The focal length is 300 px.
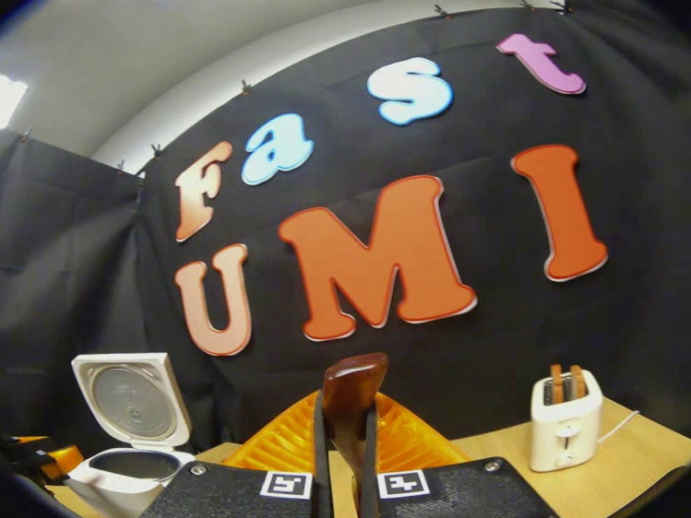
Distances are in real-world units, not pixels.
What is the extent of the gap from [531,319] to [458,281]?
181 millimetres

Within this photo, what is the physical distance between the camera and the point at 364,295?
59.4cm

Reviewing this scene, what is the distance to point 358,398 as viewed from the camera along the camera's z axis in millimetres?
109

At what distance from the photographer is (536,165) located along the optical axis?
48.9cm

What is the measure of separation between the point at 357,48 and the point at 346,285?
83.4cm

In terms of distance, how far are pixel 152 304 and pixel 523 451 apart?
132.2 centimetres

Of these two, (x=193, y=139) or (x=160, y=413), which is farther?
(x=193, y=139)

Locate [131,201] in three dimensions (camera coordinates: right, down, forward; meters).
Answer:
(-1.095, -0.338, 1.205)

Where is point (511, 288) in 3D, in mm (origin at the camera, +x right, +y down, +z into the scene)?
(320, 65, 506)

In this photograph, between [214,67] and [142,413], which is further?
[214,67]

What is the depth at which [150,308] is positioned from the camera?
98.6 cm

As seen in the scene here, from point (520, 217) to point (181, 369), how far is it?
1141 mm

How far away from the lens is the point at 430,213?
0.559 metres

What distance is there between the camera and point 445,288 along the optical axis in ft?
1.781

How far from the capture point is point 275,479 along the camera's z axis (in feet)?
0.199

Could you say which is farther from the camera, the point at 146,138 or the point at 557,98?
the point at 146,138

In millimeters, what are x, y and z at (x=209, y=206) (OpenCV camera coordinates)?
(-440, -193, 878)

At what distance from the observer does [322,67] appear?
0.775 metres

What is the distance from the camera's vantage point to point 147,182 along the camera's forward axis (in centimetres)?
121.4

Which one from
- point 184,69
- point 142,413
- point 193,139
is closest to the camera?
point 142,413

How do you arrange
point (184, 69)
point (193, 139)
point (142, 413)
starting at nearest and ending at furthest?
point (142, 413) < point (193, 139) < point (184, 69)

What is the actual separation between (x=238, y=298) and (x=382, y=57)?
875 millimetres

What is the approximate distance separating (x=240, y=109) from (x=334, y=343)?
0.981m
